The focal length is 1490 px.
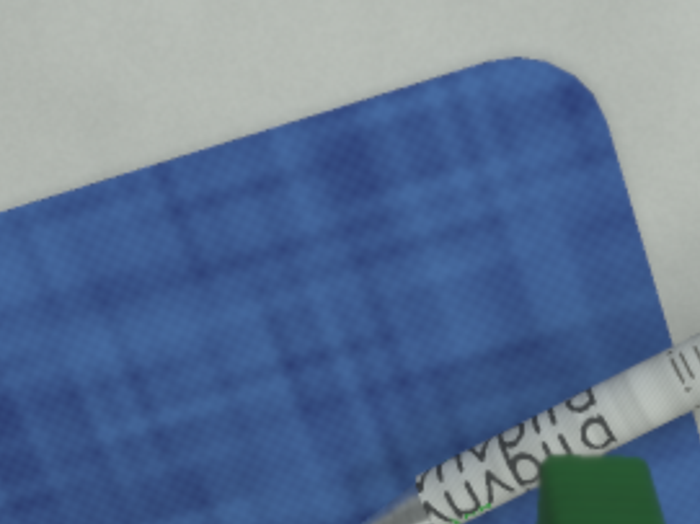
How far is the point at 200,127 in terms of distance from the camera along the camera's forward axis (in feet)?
0.625

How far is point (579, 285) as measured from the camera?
0.642 ft

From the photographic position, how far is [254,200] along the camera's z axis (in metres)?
0.193

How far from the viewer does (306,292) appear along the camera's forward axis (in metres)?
0.198

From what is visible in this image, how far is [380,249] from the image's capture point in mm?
195

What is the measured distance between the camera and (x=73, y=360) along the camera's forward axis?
20.3cm

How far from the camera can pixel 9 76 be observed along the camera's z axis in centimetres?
18.9
